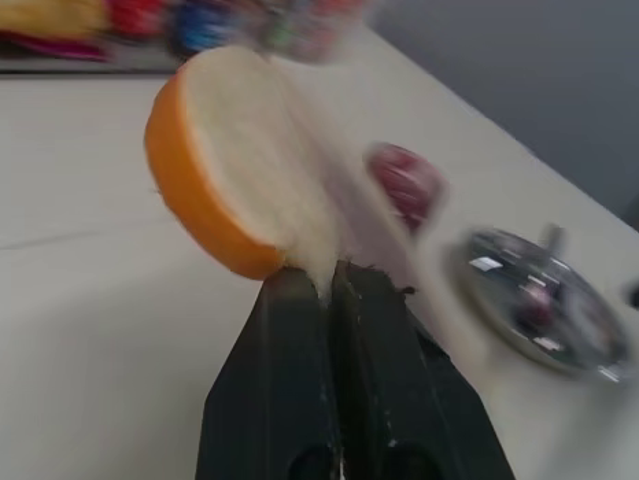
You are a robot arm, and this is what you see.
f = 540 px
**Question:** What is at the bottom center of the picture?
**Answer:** It is a dark gripper with two fingers.

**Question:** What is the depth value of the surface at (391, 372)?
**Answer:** 67 millimetres

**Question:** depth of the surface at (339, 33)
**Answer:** 653 millimetres

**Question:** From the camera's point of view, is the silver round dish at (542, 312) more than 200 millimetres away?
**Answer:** yes

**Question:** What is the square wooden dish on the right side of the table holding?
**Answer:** The dish on the right is actually round, shiny and silver, and it holds a small dark reddish item.

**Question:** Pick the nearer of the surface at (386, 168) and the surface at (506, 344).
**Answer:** the surface at (386, 168)

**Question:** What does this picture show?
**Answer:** A dark two-fingered gripper holds a piece of bread-like food with an orange-brown crust above a white table, with a shiny round dish, a reddish object and blurry colorful packages in the background.

